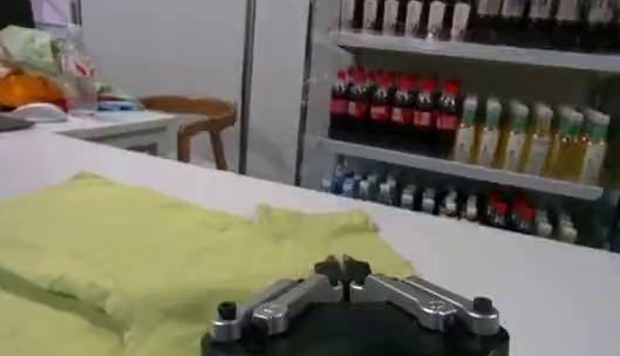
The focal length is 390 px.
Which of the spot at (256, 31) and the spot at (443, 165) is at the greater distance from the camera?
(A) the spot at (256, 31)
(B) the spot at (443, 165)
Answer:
(A)
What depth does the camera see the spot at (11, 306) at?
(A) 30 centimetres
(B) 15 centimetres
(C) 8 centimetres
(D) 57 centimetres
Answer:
(A)
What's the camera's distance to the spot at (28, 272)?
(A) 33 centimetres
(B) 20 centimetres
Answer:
(A)
